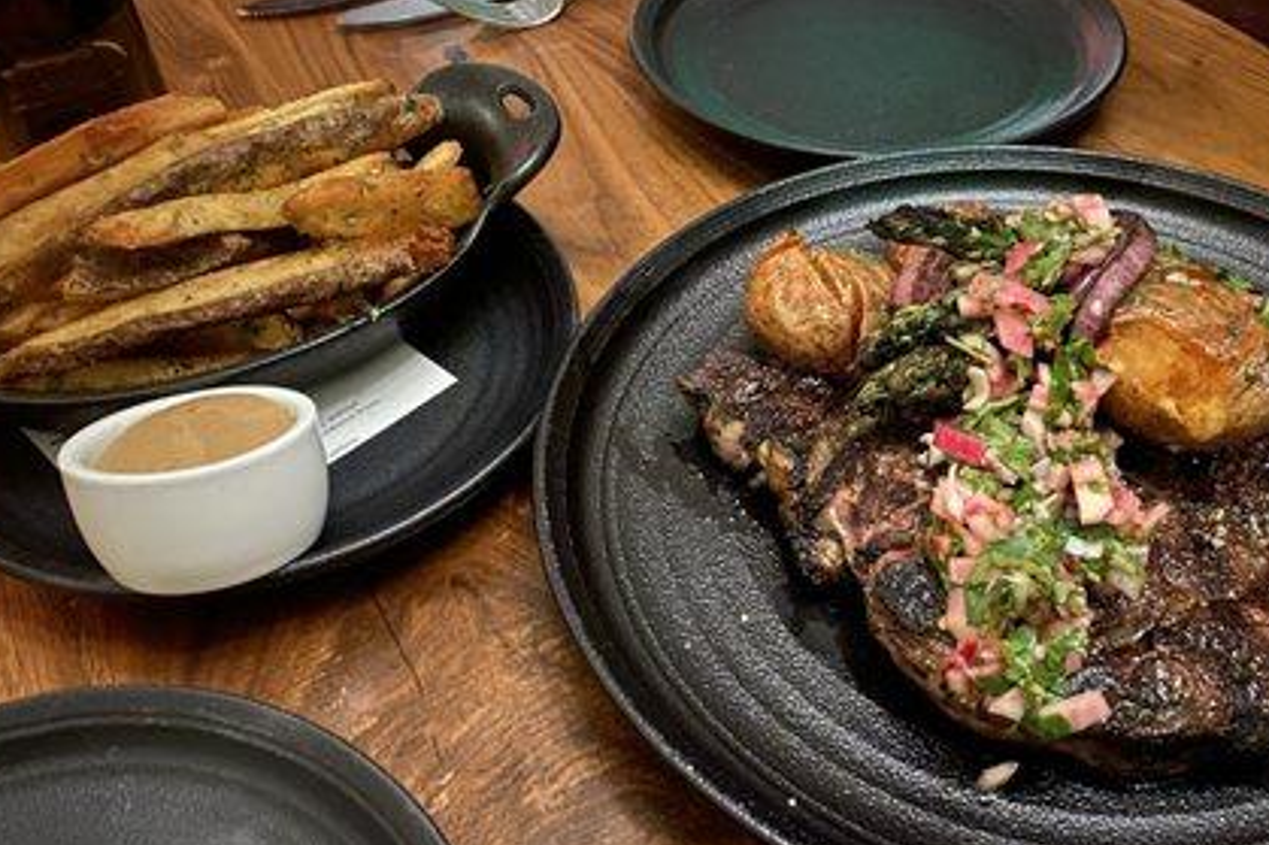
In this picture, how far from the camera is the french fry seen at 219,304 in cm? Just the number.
45.8
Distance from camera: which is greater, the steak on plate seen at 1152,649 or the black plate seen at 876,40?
black plate
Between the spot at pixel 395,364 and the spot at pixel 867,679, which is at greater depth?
spot at pixel 395,364
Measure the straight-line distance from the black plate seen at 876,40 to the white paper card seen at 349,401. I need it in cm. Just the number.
27.7
